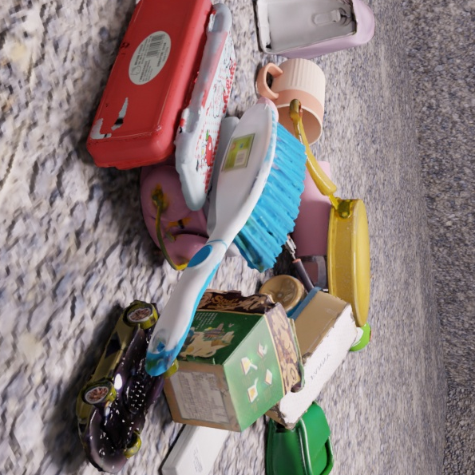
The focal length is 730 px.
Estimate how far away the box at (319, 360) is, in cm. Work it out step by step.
Edge pixels: (344, 300), (267, 416)
Actual span parallel to the image plane ≈ 17.7 cm
Span in the image = √((344 − 267)² + (416 − 300)²) = 139 px
Depth = focal length × actual span ÷ span in the image = 730 × 17.7 ÷ 139 = 93.0 cm
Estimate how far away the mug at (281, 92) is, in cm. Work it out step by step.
Edge pixels: (309, 59), (309, 142)
Actual span parallel to the image plane ≈ 11.9 cm
Span in the image = 142 − 59 = 83 px
Depth = focal length × actual span ÷ span in the image = 730 × 11.9 ÷ 83 = 104.7 cm
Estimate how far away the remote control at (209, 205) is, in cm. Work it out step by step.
Edge pixels: (229, 116), (228, 256)
Actual span parallel to the image plane ≈ 13.5 cm
Span in the image = √((229 − 228)² + (256 − 116)²) = 140 px
Depth = focal length × actual span ÷ span in the image = 730 × 13.5 ÷ 140 = 70.4 cm
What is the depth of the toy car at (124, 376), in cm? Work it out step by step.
Edge pixels: (153, 303), (92, 464)
Actual span parallel to the image plane ≈ 13.8 cm
Span in the image = √((153 − 92)² + (464 − 303)²) = 172 px
Depth = focal length × actual span ÷ span in the image = 730 × 13.8 ÷ 172 = 58.6 cm
